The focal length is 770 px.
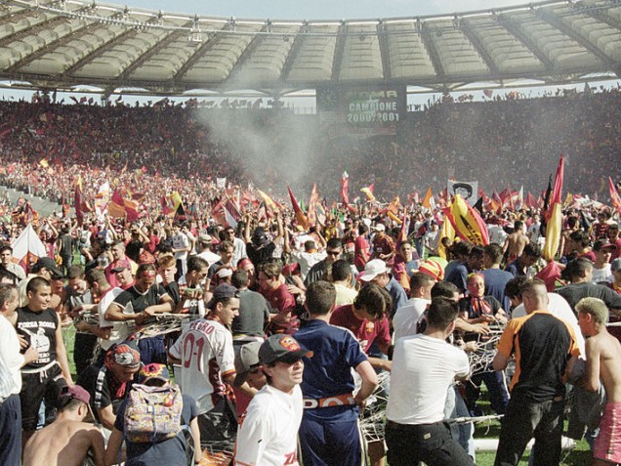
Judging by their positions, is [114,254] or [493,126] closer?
[114,254]

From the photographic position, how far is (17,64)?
40.1 meters

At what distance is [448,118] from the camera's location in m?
48.3

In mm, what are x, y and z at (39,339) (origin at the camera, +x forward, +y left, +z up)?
(6122, 2134, -838)

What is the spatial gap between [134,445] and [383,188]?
135 ft

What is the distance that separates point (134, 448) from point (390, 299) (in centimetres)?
236

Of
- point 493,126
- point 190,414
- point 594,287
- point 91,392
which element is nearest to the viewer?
point 190,414

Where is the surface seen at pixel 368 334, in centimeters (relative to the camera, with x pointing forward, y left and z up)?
(619, -46, -81)

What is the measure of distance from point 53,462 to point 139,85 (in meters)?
43.2

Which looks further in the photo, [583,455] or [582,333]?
[583,455]

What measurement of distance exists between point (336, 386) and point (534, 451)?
1476 mm

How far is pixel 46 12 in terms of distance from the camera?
107 feet

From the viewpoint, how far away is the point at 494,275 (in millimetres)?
7594

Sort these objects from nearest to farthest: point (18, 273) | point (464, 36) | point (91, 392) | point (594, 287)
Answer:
point (91, 392) → point (594, 287) → point (18, 273) → point (464, 36)

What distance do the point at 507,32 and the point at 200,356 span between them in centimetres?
3615

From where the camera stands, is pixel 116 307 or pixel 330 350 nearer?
pixel 330 350

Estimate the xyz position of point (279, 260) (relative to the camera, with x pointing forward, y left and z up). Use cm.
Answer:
(771, 31, -27)

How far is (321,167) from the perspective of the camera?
46863mm

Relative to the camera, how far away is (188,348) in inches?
223

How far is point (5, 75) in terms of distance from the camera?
40.8 metres

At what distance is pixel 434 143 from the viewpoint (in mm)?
47218

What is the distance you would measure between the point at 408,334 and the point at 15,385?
9.52 feet

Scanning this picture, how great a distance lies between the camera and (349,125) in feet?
152
